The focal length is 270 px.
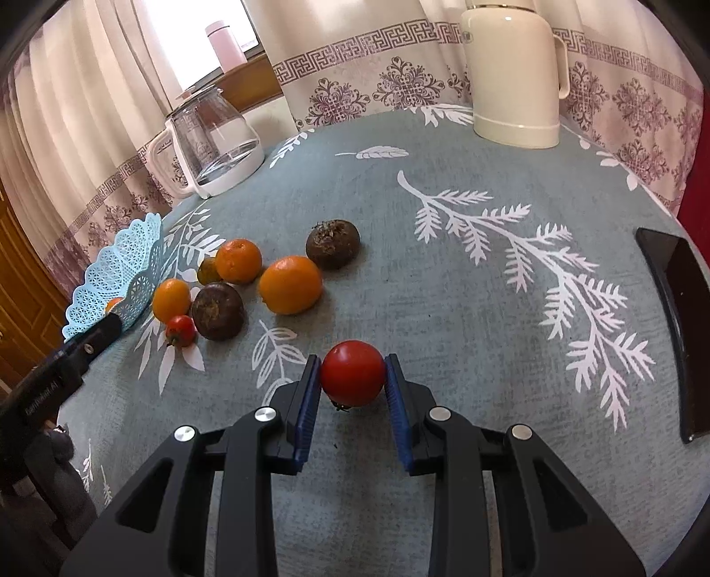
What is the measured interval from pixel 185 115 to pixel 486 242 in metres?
0.48

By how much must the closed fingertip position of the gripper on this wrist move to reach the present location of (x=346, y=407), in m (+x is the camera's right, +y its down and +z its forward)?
(-0.004, 0.015, -0.012)

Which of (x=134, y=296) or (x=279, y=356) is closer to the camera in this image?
(x=279, y=356)

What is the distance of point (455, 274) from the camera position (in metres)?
0.16

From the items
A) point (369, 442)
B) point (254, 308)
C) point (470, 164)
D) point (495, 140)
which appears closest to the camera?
point (369, 442)

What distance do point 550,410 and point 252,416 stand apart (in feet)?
0.41

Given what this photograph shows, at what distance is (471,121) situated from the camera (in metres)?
0.33

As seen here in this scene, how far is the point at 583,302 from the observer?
0.12m

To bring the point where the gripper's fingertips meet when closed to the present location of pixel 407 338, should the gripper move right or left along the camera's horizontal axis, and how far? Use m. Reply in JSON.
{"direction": "right", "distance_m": 0.028}

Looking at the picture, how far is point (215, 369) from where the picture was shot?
0.17 metres

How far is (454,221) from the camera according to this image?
190 mm

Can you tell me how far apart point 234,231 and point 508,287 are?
27.8cm

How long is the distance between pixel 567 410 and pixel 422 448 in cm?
8.4

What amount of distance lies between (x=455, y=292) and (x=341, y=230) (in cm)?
9.1

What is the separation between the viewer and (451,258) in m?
0.17

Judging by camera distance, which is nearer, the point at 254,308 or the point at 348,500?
the point at 348,500

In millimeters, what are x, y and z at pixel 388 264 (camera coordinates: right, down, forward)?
(24, -20, 184)

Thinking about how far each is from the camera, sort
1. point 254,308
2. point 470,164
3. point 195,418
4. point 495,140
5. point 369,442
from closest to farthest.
point 369,442 → point 195,418 → point 254,308 → point 470,164 → point 495,140

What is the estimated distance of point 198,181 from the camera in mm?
409

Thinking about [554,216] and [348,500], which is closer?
[348,500]

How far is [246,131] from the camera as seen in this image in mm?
414

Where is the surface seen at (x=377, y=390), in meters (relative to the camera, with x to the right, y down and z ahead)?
(0.011, 0.042, 0.113)

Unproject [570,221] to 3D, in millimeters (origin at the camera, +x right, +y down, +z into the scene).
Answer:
(169, -55, 156)

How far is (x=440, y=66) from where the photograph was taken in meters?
0.36

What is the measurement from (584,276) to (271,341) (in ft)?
0.69

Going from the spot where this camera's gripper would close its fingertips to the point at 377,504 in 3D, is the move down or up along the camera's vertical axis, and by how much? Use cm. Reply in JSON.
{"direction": "down", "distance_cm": 5.6}

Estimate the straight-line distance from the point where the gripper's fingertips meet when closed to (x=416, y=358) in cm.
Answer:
3.2
